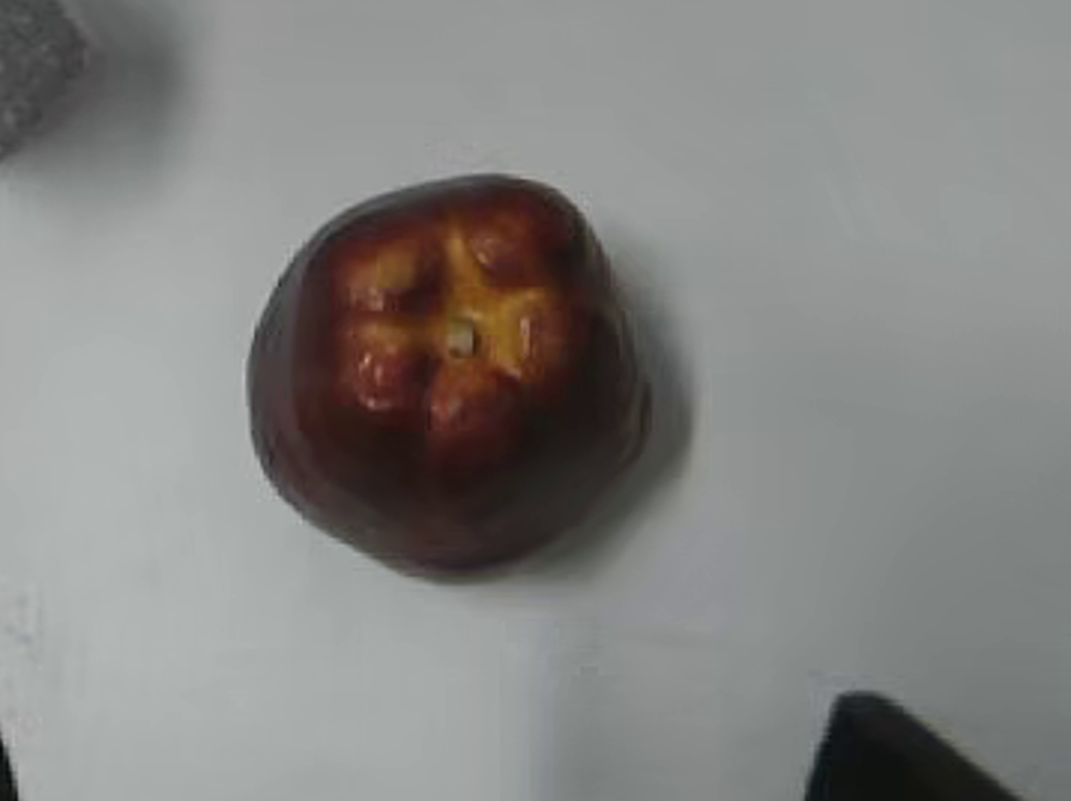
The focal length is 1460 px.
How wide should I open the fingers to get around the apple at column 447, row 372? about 6.0 cm
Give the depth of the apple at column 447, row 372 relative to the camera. about 19.8 cm
